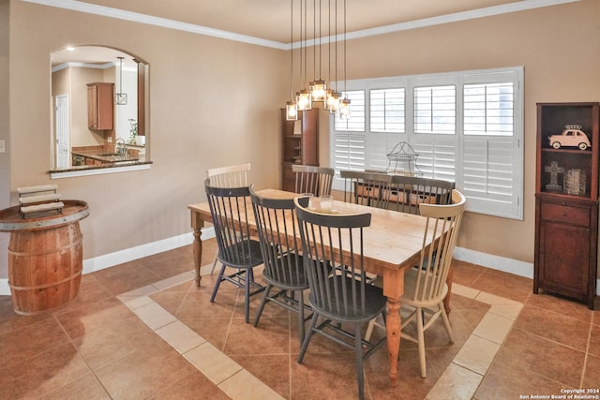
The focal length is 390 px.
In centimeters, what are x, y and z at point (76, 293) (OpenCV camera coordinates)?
(-183, 77, 319)

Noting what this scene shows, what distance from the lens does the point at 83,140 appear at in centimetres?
759

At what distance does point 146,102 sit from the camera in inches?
167

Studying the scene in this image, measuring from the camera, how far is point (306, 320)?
2814 mm

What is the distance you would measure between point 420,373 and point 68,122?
25.1 feet

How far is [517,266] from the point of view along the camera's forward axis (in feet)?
12.7

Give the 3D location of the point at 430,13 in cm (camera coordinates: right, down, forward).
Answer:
(133, -190, 397)

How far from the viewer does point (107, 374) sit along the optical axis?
7.74ft

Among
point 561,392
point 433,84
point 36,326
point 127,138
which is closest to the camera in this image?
point 561,392

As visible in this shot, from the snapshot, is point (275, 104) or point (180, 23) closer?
point (180, 23)

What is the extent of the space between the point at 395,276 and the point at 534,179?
2343 mm

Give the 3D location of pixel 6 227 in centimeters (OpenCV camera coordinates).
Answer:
(-213, 20, 283)

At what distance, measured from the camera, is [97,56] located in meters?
6.52

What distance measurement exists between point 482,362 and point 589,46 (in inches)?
109

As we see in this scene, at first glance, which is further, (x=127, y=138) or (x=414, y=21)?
(x=127, y=138)

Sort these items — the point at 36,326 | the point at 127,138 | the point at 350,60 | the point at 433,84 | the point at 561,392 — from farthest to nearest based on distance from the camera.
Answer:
the point at 127,138, the point at 350,60, the point at 433,84, the point at 36,326, the point at 561,392

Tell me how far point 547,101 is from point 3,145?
15.7ft

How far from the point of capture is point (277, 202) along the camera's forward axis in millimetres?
2414

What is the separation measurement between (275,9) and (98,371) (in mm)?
3458

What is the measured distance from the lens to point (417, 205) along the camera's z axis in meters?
3.67

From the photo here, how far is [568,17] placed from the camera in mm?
3342

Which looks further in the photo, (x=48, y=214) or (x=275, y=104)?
(x=275, y=104)

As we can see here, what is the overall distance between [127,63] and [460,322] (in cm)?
683
